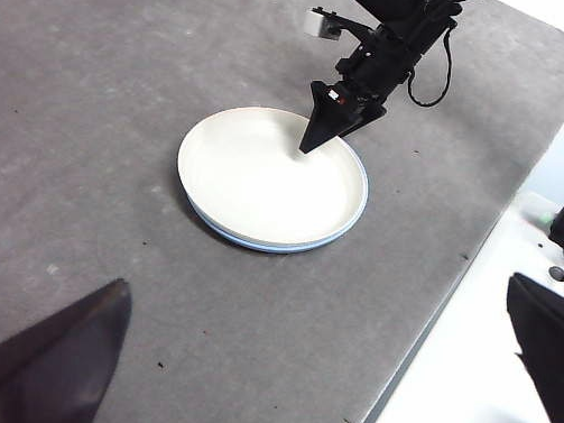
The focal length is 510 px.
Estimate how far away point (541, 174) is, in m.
0.666
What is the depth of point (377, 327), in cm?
47.1
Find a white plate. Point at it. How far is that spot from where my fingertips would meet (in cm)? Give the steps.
Where the fingertips would meet: at (325, 290), depth ≈ 12.3 cm
White plate: at (274, 198), depth ≈ 54.3 cm
Forward = object depth − fingertip depth = 54.3 − 12.3 = 42.0 cm
Right of the fingertips ≈ -5.2 cm
Down from the fingertips ≈ 0.3 cm
Distance = √(forward² + right² + down²) = √(42.0² + (-5.2)² + 0.3²) = 42.3 cm
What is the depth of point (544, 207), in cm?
61.0
